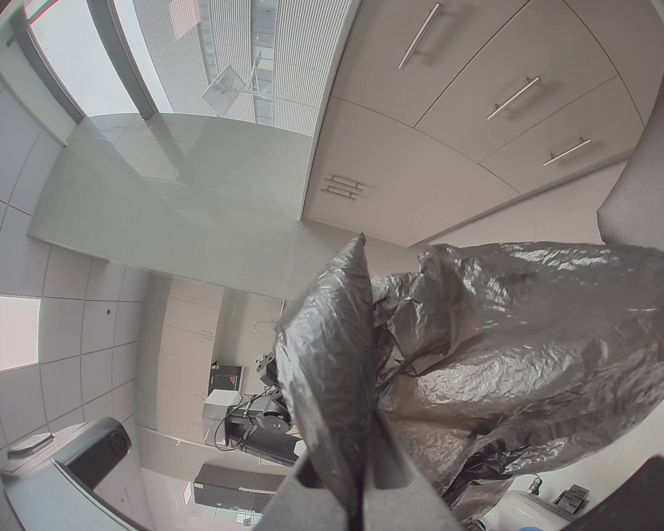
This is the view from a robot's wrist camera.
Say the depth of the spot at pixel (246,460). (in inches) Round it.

85 inches

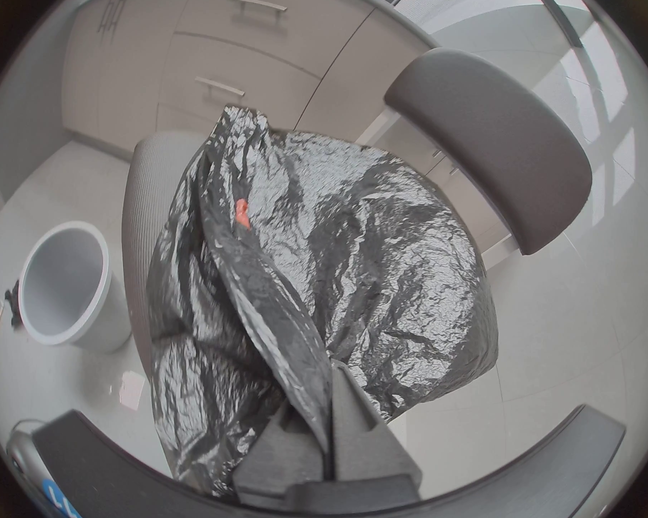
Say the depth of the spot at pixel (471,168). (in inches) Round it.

9 inches

